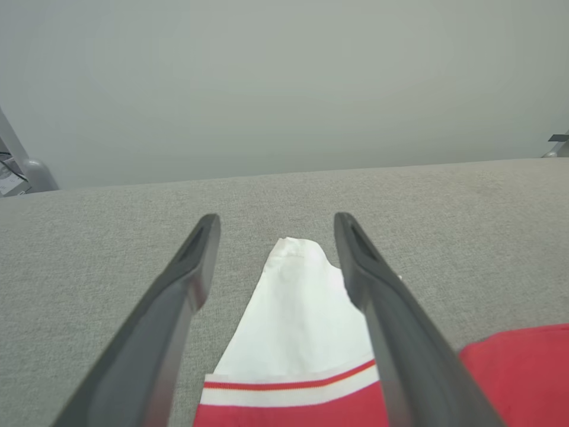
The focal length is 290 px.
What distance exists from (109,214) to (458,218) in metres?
0.378

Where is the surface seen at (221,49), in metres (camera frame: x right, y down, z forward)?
(-0.095, -0.248, 0.420)

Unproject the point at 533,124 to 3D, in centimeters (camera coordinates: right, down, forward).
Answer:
(56.6, -20.3, 66.5)

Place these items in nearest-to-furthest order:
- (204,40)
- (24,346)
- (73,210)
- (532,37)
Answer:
(24,346)
(73,210)
(204,40)
(532,37)

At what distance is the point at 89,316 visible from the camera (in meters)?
0.208

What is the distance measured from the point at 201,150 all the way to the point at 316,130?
0.745 feet

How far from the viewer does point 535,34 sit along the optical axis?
49.7 centimetres

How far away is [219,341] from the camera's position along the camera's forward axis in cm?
20.7

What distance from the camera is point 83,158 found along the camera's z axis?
0.511 meters

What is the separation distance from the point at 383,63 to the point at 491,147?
0.391m

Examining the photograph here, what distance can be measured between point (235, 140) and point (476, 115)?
0.504 meters

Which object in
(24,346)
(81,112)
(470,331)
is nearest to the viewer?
(24,346)

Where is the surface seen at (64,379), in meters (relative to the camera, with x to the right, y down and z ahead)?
(-0.144, 0.110, 0.178)

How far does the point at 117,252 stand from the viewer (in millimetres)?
251

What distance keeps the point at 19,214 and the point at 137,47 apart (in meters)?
0.279

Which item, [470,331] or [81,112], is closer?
[470,331]

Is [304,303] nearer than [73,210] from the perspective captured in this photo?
Yes

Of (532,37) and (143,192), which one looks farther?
(532,37)

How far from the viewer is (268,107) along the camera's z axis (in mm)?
505

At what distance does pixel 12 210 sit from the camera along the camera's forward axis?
282mm

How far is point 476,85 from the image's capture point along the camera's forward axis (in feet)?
1.822

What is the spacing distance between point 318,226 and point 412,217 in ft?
0.359

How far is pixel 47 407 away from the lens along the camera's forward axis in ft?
0.546
